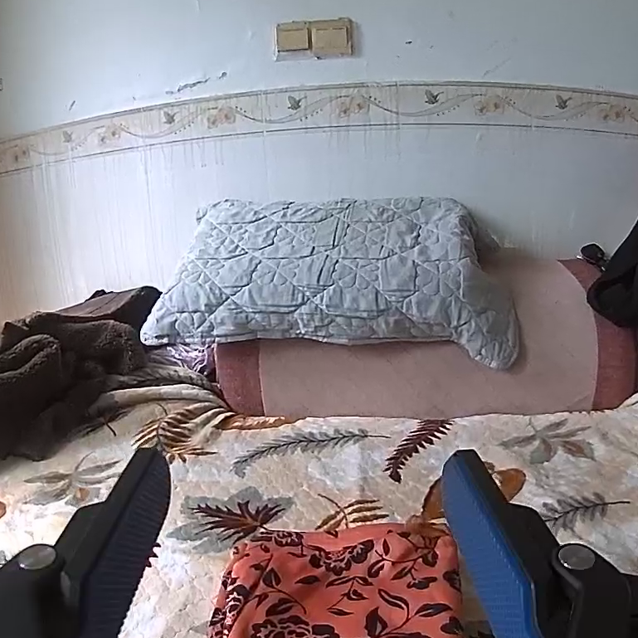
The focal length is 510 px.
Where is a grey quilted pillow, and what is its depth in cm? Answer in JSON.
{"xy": [344, 270], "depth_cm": 84.9}
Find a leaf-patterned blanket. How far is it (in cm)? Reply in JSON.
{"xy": [630, 480], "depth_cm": 60.5}
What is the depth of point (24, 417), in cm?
76.7
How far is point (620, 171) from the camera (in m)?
0.98
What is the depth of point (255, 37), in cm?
102.9
